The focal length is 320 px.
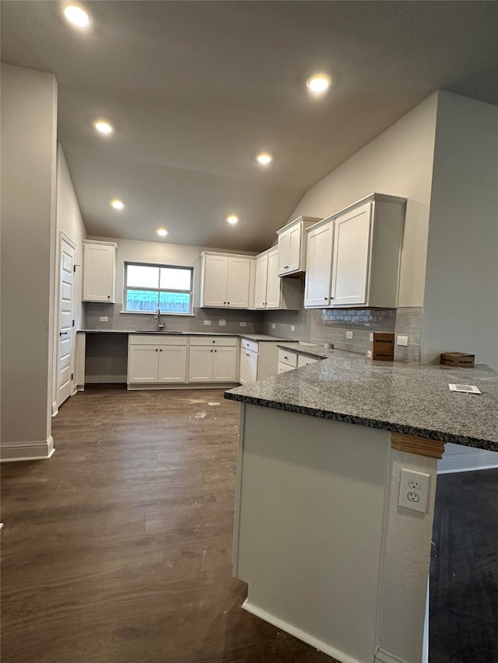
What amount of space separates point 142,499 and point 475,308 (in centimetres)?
295

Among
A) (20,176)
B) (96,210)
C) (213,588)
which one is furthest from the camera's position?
(96,210)

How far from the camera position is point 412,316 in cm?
263

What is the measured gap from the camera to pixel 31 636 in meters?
1.18

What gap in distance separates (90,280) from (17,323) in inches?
107

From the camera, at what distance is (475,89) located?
94.8 inches

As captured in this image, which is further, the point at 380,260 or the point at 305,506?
the point at 380,260

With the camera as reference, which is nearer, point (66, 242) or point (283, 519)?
point (283, 519)

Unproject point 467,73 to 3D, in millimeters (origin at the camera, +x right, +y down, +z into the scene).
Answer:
(1538, -1821, 2242)

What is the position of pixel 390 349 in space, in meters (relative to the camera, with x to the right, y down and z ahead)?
(1.18, 0.15, 2.65)

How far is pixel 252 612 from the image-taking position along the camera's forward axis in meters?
1.31

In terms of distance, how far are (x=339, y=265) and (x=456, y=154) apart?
1232mm

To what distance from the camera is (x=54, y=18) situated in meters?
1.99

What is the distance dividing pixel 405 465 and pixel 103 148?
4143 mm

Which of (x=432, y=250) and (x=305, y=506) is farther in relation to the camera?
(x=432, y=250)

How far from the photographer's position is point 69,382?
4.30 m

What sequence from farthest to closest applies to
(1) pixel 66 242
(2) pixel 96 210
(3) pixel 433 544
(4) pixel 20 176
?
(2) pixel 96 210, (1) pixel 66 242, (4) pixel 20 176, (3) pixel 433 544

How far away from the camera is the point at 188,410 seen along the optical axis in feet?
13.3

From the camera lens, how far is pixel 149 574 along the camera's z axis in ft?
4.87

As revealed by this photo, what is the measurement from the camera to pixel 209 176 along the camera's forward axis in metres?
4.11

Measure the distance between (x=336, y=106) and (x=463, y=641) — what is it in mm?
3423

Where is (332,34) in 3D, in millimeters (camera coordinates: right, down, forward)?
(516, -1833, 1962)

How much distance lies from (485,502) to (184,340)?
4106 mm
